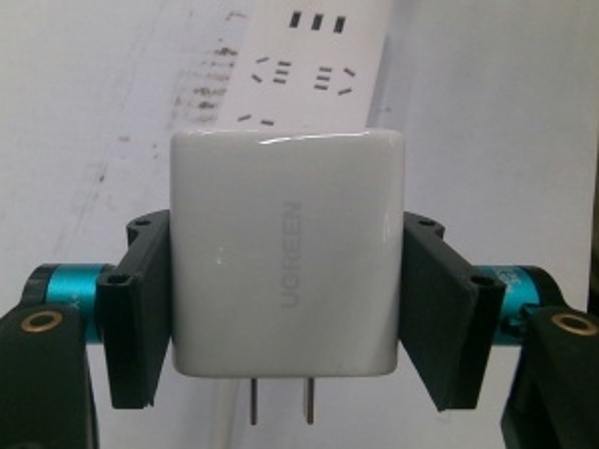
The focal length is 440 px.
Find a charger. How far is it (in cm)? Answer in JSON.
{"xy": [286, 198], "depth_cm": 9.3}
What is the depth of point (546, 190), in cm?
24.7
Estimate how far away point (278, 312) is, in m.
0.094
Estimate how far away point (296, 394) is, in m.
0.232
